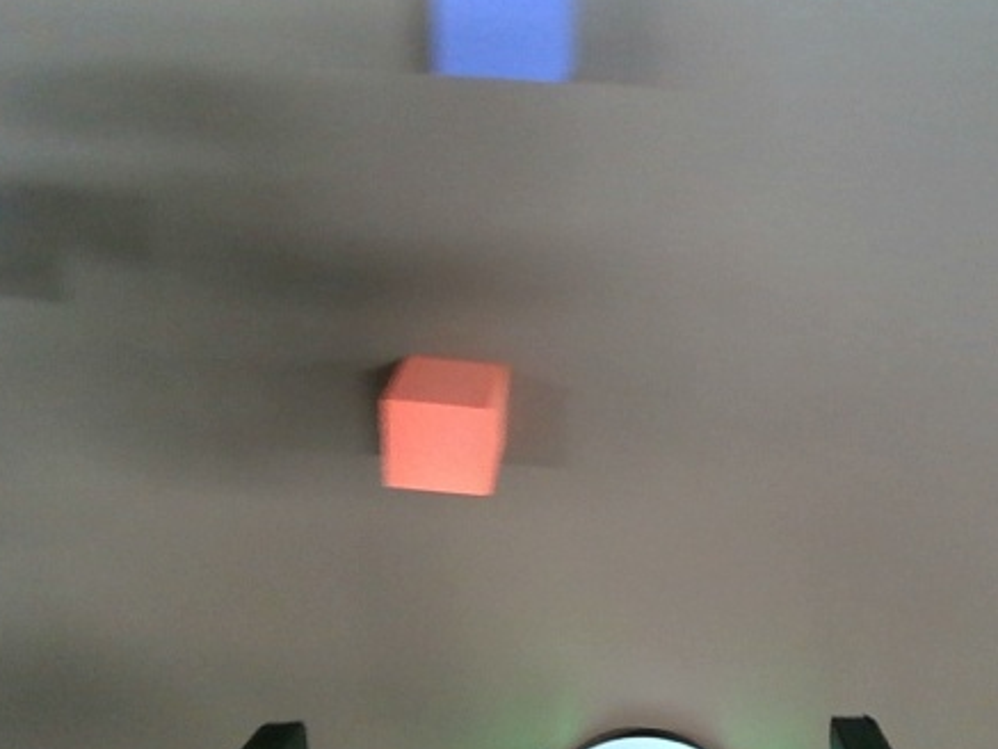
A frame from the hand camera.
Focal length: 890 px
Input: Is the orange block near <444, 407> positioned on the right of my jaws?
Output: No
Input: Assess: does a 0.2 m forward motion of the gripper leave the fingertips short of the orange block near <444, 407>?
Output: Yes
